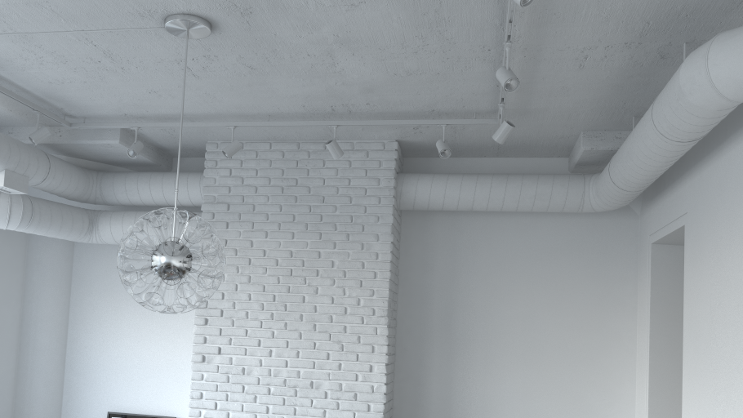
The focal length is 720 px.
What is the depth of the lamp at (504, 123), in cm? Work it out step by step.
Edge pixels: (504, 97), (495, 141)
Real span ≈ 28.6 cm
Apparent span = √((504 − 495)² + (141 − 97)²) = 45 px
Depth = focal length × real span ÷ apparent span = 720 × 28.6 ÷ 45 = 457.6 cm
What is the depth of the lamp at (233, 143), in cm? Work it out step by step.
Edge pixels: (235, 127), (223, 156)
Real span ≈ 23.3 cm
Apparent span = √((235 − 223)² + (156 − 127)²) = 31 px
Depth = focal length × real span ÷ apparent span = 720 × 23.3 ÷ 31 = 541.2 cm
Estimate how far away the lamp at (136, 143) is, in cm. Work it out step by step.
Edge pixels: (138, 127), (128, 156)
Real span ≈ 23.5 cm
Apparent span = √((138 − 128)² + (156 − 127)²) = 31 px
Depth = focal length × real span ÷ apparent span = 720 × 23.5 ÷ 31 = 545.8 cm
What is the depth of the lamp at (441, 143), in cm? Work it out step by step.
Edge pixels: (443, 125), (450, 156)
Real span ≈ 22.9 cm
Apparent span = √((450 − 443)² + (156 − 125)²) = 32 px
Depth = focal length × real span ÷ apparent span = 720 × 22.9 ÷ 32 = 515.2 cm
